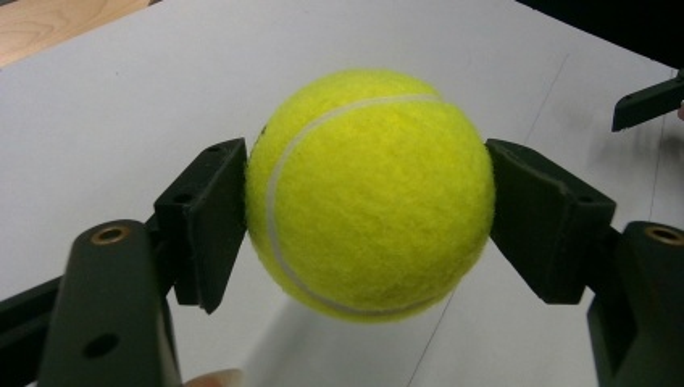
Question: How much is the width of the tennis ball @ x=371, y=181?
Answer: roughly 6.3 cm

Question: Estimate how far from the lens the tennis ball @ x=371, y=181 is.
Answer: roughly 7.9 cm

